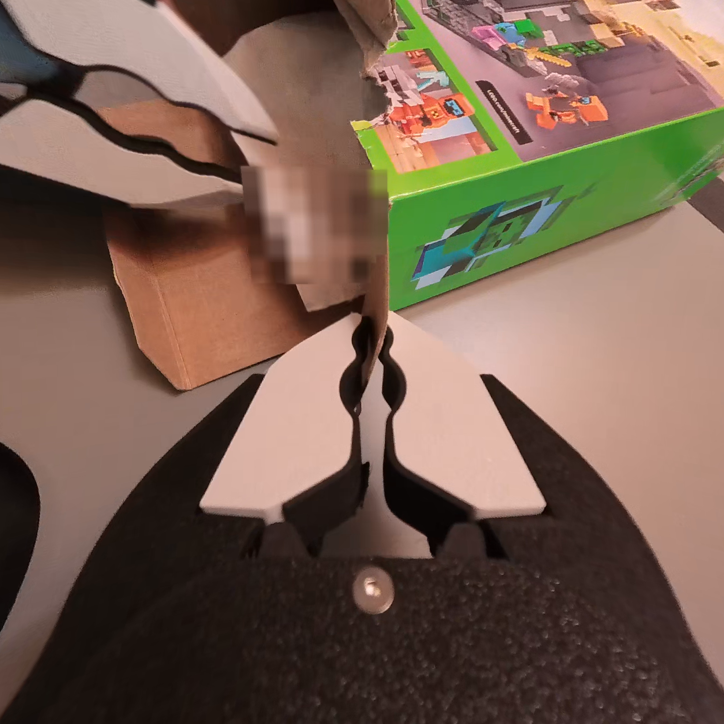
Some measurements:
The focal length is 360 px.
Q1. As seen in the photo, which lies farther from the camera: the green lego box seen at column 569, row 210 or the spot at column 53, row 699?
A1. the green lego box seen at column 569, row 210

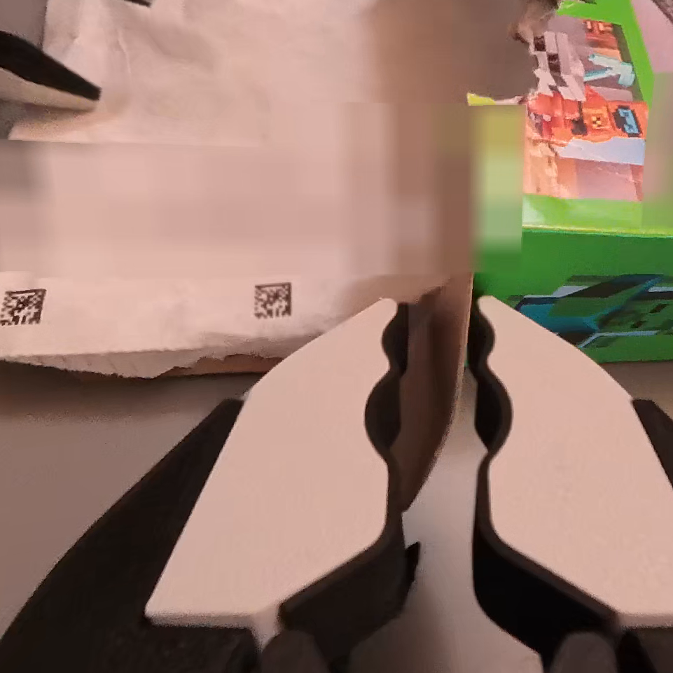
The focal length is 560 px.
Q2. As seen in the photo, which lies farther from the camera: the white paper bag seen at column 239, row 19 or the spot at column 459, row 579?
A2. the white paper bag seen at column 239, row 19

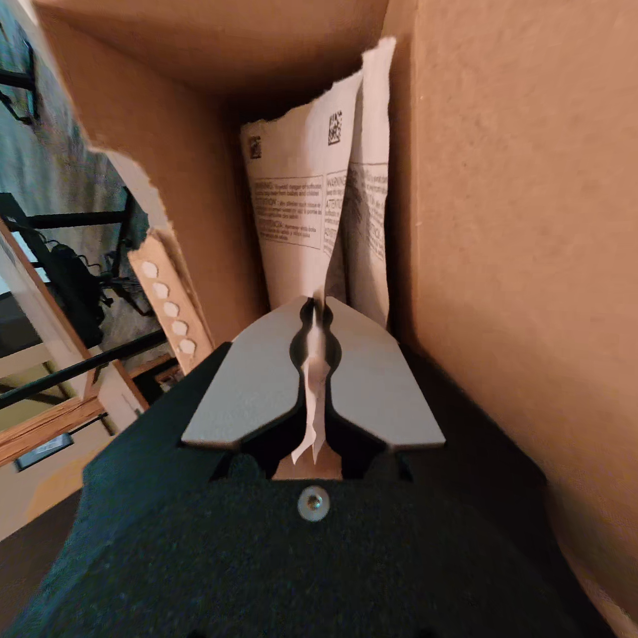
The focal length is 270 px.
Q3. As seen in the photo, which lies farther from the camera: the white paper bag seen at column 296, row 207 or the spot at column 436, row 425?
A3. the white paper bag seen at column 296, row 207

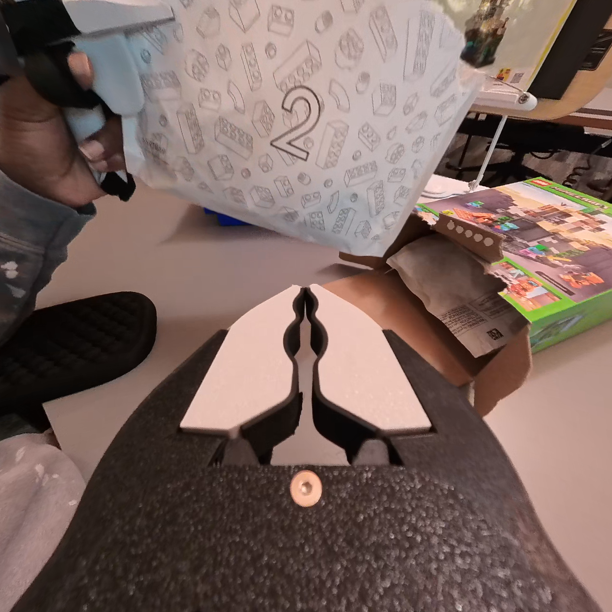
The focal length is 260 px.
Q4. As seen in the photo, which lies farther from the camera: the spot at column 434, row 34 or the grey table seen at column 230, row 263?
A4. the grey table seen at column 230, row 263

